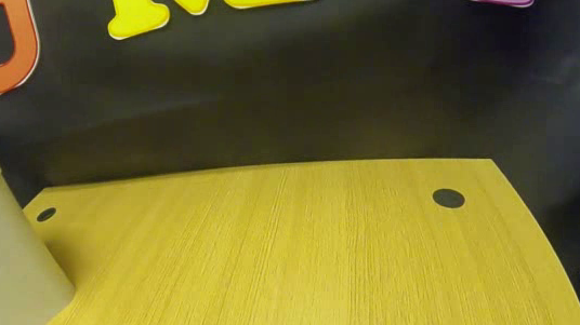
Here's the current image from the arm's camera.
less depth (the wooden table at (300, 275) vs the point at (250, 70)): The wooden table at (300, 275)
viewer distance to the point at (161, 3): 477 millimetres
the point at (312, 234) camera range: 480 millimetres
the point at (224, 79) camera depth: 554 millimetres
